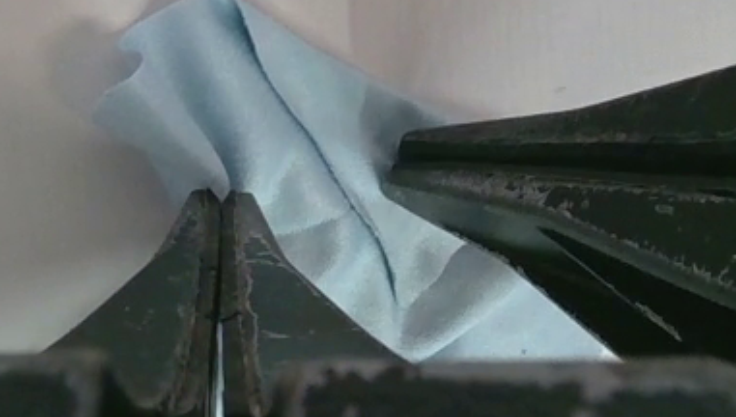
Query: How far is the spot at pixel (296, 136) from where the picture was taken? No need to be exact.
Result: 16 centimeters
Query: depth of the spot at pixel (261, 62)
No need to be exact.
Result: 15 centimeters
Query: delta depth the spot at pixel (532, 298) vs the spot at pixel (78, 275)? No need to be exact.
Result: 7 centimeters
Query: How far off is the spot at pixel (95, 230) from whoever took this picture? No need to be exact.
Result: 14 centimeters
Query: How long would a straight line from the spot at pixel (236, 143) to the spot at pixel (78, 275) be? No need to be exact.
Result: 4 centimeters
